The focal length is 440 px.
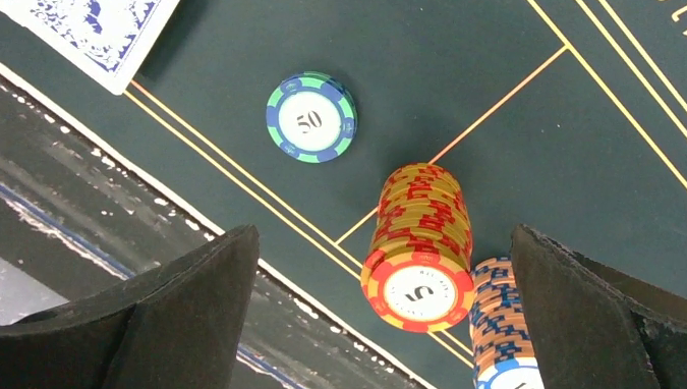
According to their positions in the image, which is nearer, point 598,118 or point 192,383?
point 192,383

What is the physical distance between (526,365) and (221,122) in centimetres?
17.4

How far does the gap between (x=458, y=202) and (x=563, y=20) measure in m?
0.085

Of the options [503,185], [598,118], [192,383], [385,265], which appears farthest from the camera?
[503,185]

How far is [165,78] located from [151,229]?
92 mm

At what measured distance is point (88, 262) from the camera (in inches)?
11.03

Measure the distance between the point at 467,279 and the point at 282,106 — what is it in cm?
10.6

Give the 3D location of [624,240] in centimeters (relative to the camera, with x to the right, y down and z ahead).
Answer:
(14.2, 2.4, 21.1)

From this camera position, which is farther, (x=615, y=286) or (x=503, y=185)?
(x=503, y=185)

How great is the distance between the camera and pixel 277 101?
0.194 meters

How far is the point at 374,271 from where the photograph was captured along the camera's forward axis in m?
0.163

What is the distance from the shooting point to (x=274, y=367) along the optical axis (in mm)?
303

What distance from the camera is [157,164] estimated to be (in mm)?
240

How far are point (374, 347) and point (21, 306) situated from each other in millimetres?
233

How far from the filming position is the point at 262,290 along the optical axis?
27.2 centimetres

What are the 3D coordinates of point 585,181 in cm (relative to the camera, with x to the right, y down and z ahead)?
(11.5, -0.6, 19.9)

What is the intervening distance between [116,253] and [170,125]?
0.097 m

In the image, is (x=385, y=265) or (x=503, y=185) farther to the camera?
(x=503, y=185)

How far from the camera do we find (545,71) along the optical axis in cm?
17.8

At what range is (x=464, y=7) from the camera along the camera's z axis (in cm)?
17.2

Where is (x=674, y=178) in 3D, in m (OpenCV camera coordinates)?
(0.154, -0.007, 0.190)

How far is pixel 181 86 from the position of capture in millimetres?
214

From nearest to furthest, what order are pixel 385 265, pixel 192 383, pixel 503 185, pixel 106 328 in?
pixel 106 328 → pixel 192 383 → pixel 385 265 → pixel 503 185
